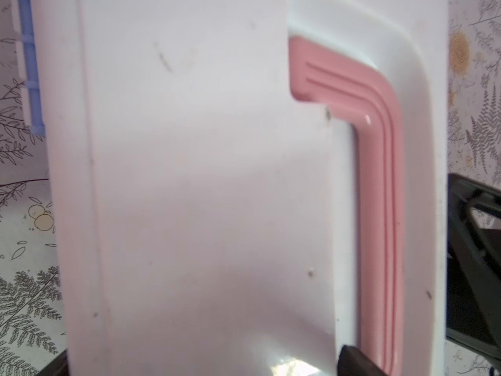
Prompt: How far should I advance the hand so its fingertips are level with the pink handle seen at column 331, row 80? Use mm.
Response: 29 mm

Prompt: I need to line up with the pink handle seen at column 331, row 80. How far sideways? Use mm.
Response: 38 mm to the right

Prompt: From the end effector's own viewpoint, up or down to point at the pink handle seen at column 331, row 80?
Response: up

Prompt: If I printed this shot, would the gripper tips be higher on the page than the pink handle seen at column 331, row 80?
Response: no

